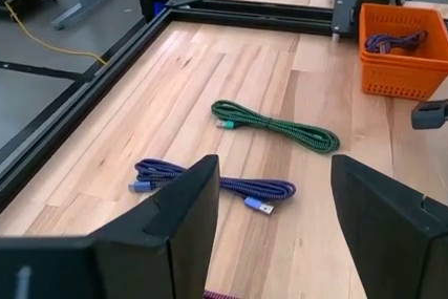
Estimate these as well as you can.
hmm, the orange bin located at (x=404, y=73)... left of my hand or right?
Right.

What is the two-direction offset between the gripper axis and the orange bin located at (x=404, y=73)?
18.8 centimeters to the right and 4.5 centimeters down.

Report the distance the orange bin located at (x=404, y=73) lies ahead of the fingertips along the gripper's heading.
32.6 centimeters.

